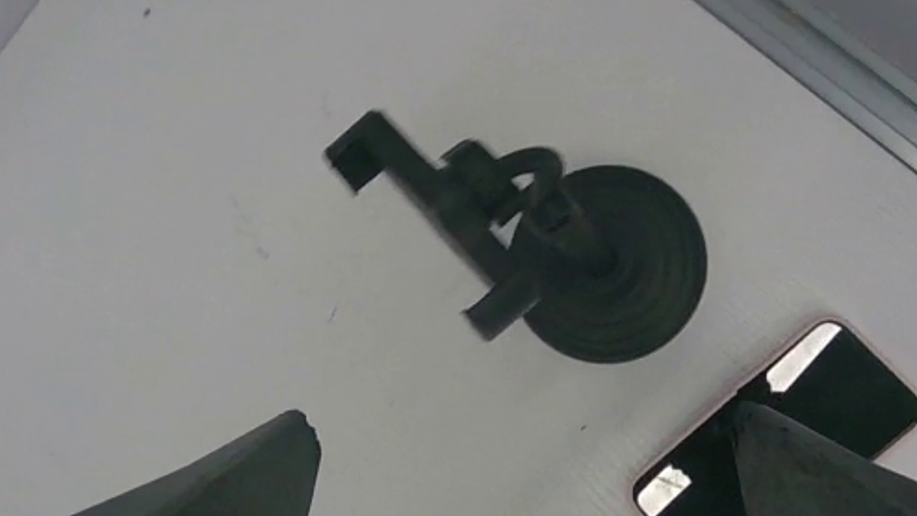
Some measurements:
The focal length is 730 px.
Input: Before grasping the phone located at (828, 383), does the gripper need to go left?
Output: no
